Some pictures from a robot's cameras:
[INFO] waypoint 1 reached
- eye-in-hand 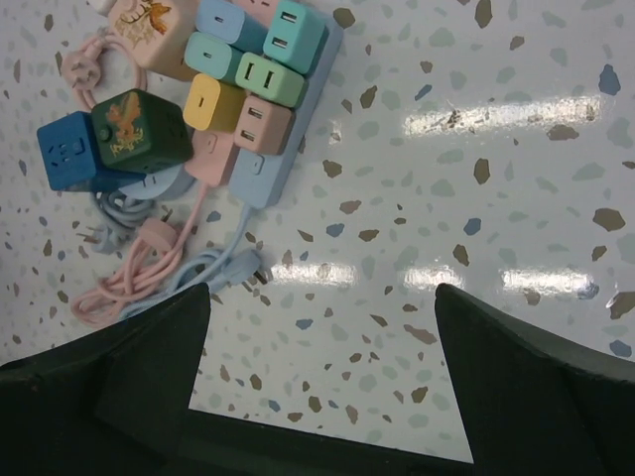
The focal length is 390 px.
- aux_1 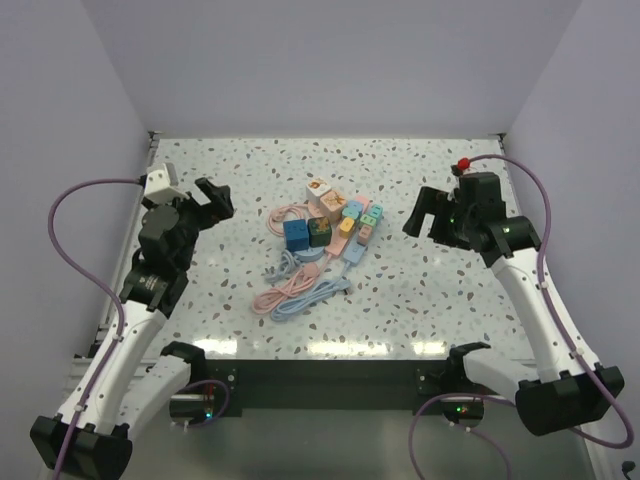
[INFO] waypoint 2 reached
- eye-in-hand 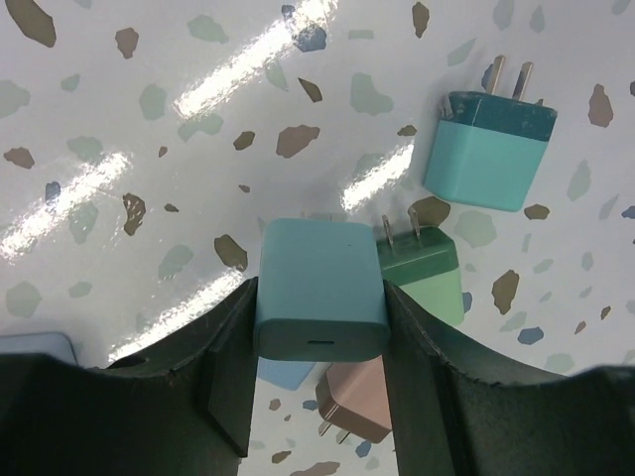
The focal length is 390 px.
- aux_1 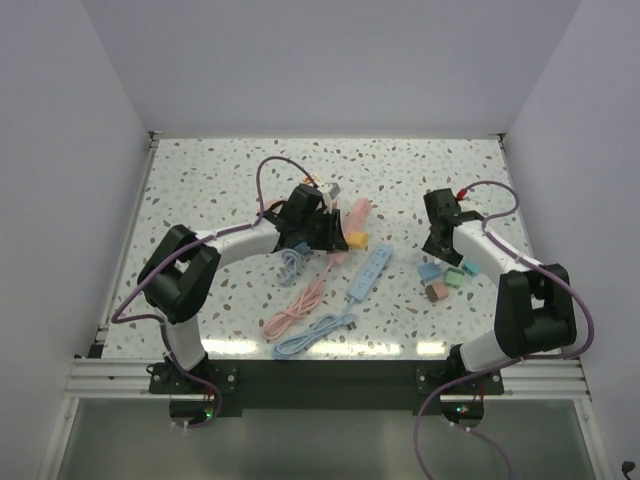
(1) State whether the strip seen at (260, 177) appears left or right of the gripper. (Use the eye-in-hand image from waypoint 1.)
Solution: left
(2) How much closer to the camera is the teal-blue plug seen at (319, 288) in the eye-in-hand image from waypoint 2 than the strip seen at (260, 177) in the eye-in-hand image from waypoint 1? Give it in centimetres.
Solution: 23.0 cm
